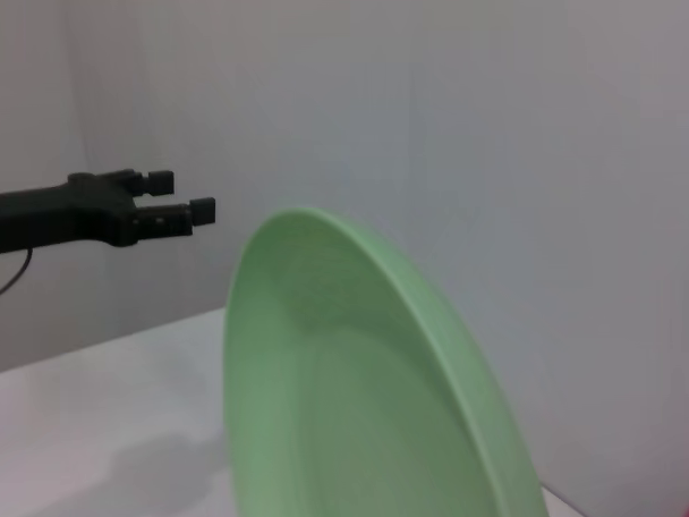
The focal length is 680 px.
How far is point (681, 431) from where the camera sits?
46.8 centimetres

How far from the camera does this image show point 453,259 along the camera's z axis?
23.54 inches

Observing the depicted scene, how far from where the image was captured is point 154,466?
0.61 metres

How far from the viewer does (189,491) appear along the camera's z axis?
575 millimetres

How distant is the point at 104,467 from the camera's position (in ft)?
2.00

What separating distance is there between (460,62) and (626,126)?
0.15 m

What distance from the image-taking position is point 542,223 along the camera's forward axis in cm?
51.6

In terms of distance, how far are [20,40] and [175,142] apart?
0.56 metres

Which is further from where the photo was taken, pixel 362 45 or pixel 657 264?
pixel 362 45

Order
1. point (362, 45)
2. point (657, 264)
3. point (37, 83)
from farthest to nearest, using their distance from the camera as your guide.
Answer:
point (37, 83) > point (362, 45) > point (657, 264)

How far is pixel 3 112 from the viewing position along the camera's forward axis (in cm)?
134.9

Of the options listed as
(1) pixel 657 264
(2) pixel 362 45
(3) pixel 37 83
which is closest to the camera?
(1) pixel 657 264

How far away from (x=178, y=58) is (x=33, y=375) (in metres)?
0.43

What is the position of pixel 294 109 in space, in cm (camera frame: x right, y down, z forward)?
(-5.3, -15.8, 72.8)

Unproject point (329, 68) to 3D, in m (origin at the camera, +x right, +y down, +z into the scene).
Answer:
(-0.015, -0.183, 0.665)

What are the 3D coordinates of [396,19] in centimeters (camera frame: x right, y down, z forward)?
(4.3, -20.0, 57.9)

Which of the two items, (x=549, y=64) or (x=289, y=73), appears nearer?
(x=549, y=64)

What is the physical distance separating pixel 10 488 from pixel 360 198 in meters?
0.40

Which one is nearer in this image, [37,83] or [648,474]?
[648,474]

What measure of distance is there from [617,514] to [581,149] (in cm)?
28.4

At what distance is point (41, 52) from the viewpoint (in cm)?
133.6

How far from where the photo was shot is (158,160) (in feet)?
3.41

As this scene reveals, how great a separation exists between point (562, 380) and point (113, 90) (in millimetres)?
865
